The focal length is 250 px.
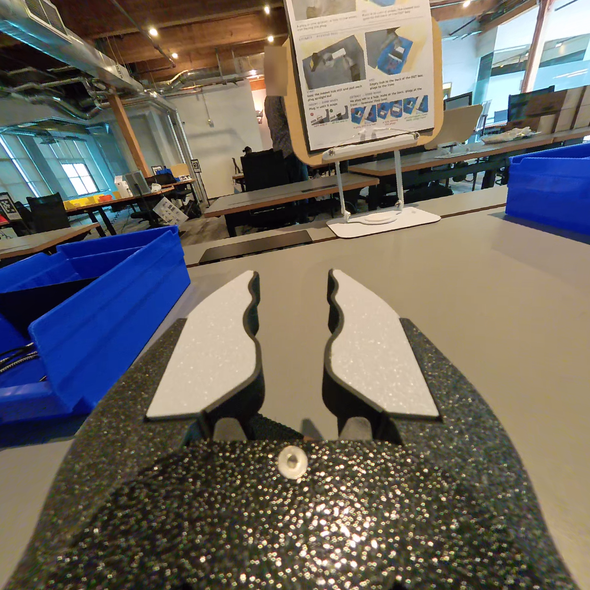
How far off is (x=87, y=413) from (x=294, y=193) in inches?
68.59

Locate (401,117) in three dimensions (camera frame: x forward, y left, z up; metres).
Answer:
(0.537, -0.231, 0.384)

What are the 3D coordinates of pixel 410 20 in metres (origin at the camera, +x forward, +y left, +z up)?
(0.495, -0.231, 0.548)

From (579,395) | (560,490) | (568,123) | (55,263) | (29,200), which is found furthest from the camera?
(29,200)

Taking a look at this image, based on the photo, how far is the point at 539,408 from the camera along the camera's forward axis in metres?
0.168

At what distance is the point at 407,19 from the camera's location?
49.4cm

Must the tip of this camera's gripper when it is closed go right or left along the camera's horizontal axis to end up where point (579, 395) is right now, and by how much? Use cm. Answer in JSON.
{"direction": "right", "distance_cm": 19.7}

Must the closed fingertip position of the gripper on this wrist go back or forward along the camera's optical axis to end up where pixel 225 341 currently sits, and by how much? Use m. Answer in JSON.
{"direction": "back", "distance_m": 0.060}

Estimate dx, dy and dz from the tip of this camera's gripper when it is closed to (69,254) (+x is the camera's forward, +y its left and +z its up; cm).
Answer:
(28.2, 38.7, 6.0)

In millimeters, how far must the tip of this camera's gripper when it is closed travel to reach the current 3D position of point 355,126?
543

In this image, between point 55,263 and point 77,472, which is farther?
point 55,263

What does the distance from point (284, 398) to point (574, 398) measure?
0.205 m

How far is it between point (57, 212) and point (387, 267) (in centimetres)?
309.5

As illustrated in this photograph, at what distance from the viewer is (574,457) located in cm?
14.3

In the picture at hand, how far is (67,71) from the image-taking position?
187.89 inches

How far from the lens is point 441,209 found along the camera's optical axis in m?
0.595

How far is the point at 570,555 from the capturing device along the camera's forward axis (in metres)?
0.112

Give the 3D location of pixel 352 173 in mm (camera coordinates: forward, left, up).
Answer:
(2218, -511, 1086)

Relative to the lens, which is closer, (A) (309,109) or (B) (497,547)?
(B) (497,547)

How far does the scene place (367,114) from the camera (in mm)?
529

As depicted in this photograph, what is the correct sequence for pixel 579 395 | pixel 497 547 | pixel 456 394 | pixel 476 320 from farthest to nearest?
pixel 476 320 → pixel 579 395 → pixel 456 394 → pixel 497 547

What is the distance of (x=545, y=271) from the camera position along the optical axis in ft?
1.001

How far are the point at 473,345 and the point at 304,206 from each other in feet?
5.951

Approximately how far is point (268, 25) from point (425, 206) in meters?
6.629

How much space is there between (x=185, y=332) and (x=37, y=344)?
17.0cm

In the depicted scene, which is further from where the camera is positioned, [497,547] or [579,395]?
[579,395]

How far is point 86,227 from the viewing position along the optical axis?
6.933 ft
